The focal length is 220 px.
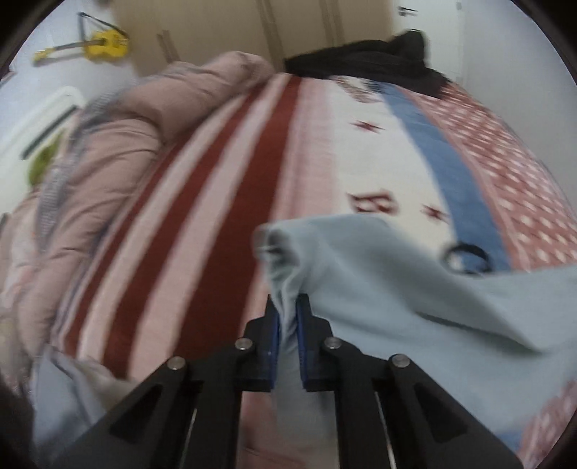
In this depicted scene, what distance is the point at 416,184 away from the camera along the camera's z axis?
9.79 inches

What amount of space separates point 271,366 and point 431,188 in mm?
282

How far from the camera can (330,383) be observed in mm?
63

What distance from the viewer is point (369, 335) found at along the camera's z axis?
0.139 m

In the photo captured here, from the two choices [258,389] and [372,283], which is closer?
[258,389]

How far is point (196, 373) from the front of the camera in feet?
0.199

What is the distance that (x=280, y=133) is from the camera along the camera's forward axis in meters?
0.393

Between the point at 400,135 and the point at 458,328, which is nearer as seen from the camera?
the point at 458,328

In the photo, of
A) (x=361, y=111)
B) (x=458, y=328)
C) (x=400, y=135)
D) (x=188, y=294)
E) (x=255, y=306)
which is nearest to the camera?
(x=458, y=328)

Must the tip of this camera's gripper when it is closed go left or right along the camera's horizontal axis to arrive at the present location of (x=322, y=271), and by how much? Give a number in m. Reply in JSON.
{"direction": "right", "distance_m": 0.024}

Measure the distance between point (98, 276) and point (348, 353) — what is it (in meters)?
0.427

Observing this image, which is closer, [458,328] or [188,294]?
[458,328]

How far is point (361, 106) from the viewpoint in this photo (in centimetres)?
41.2

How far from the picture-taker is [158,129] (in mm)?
489

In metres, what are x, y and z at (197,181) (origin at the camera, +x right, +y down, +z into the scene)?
(-0.164, -0.113, 0.369)

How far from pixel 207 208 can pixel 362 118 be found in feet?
1.124

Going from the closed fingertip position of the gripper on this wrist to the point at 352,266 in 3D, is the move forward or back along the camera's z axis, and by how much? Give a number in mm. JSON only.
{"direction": "forward", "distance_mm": 22}

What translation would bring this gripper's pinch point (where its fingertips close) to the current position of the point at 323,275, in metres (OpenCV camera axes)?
(0.025, -0.013, 0.015)

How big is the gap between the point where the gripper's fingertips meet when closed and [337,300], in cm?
3.8

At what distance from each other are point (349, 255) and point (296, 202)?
0.456 feet

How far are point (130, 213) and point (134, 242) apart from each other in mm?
117

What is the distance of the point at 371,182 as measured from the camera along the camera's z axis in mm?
268

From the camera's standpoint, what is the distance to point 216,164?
38.5cm

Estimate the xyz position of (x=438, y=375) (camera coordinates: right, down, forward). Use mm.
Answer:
(112, 98, 113)

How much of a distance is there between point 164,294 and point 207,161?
283mm

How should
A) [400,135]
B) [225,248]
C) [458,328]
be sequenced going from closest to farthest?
[458,328], [225,248], [400,135]

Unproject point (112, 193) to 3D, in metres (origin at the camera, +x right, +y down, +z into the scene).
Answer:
(-0.406, -0.116, 0.385)
